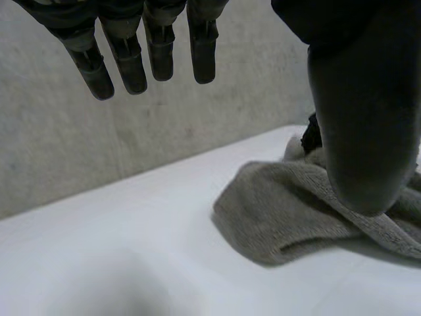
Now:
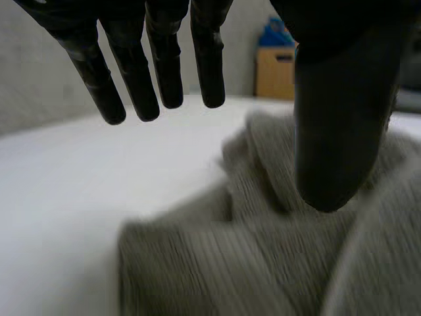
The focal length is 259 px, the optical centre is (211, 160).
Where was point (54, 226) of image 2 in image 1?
[203, 252]
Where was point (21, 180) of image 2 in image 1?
[167, 209]
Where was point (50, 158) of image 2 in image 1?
[184, 191]
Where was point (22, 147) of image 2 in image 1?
[160, 180]
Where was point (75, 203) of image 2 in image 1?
[214, 233]
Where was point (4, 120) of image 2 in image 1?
[146, 159]
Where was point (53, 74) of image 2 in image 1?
[180, 119]
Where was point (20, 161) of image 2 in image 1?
[162, 193]
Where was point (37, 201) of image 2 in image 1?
[184, 229]
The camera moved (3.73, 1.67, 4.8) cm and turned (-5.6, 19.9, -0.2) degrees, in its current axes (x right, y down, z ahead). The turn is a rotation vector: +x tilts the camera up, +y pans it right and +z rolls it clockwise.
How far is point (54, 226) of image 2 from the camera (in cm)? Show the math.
In image 1: (203, 252)
Lens distortion: small
Without the rotation = (203, 252) rotated by (5.6, -19.9, 0.2) degrees = (109, 230)
Shift in x = 109 - 54 = 55 px
Pixels from centre = 109 - 211 = -102 px
Depth = (focal length · move right - pixels from centre · move ahead) / shift = (259 · 3.73 - (-102) · 4.8) / 55 = (966.07 - (-489.6)) / 55 = 1455.67 / 55 = 26.5 cm
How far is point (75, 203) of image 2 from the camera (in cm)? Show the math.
In image 1: (214, 233)
Lens distortion: small
Without the rotation = (214, 233) rotated by (5.6, -19.9, 0.2) degrees = (121, 209)
Shift in x = 121 - 75 = 46 px
Pixels from centre = 121 - 211 = -90 px
Depth = (focal length · move right - pixels from centre · move ahead) / shift = (259 · 3.73 - (-90) · 4.8) / 46 = (966.07 - (-432)) / 46 = 1398.07 / 46 = 30.4 cm
